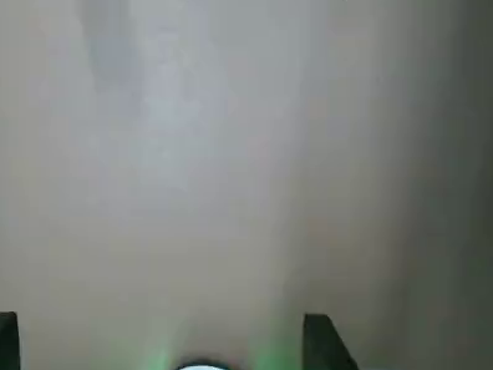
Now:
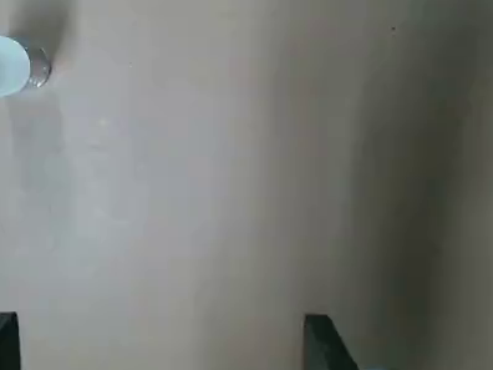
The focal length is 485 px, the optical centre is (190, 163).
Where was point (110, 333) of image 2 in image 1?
[184, 224]
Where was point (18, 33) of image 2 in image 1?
out of view
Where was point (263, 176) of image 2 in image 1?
[348, 58]
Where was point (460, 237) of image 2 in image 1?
out of view
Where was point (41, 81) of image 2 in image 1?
out of view
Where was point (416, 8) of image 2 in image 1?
out of view
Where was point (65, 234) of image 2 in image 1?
[136, 124]
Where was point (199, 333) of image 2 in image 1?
[274, 227]
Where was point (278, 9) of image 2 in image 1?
out of view
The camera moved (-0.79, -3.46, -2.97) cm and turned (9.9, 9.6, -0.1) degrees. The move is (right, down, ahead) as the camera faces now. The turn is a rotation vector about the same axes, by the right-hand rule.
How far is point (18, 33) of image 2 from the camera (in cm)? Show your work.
Same point in image 1: out of view, so can't triangulate
Depth by eye ≈ 55.2 cm
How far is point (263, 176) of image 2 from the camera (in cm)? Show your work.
Same point in image 1: (348, 58)
Lens distortion: small
Without the rotation = (348, 58) rotated by (-9.9, -9.6, 0.1) degrees = (260, 146)
Parallax in y = 146 - 176 = -30 px
Pixels from centre = 146 - 163 = -17 px
Depth = (focal length * move down - pixels from centre * move ahead) / parallax = (485 * (-3.46) - (-17) * (-2.97)) / (-30) = (-1678.1 - 50.49) / (-30) = -1728.59 / (-30) = 57.6 cm
